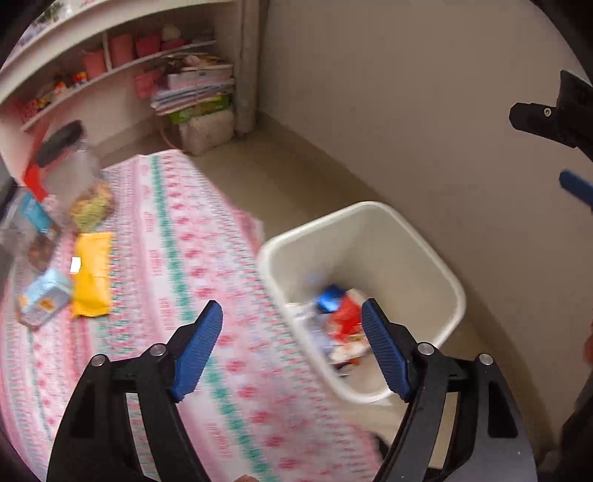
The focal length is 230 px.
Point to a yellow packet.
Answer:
(92, 274)

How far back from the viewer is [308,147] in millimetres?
767

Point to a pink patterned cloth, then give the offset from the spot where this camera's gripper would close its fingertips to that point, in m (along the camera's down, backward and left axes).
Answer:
[193, 237], offset (-0.044, -0.146, 0.128)

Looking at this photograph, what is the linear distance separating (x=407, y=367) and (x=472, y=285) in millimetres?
590

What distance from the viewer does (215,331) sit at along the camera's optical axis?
0.097 metres

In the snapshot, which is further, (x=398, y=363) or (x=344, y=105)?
(x=344, y=105)

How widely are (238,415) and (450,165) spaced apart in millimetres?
578

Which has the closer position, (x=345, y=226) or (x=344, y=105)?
(x=345, y=226)

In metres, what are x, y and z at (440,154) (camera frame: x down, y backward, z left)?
(-0.205, -0.407, -0.337)

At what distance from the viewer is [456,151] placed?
14.64 inches

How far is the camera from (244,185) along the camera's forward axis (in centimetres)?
72.9

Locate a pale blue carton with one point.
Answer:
[46, 297]

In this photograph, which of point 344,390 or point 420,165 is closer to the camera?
point 344,390

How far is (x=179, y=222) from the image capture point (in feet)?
0.936

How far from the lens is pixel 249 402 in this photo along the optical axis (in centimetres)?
17.5

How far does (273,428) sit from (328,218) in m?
0.262

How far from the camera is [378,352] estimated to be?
0.084m

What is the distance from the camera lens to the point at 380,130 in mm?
510

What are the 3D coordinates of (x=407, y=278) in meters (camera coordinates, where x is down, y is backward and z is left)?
(0.053, -0.333, -0.187)

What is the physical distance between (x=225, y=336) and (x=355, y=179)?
0.605 m
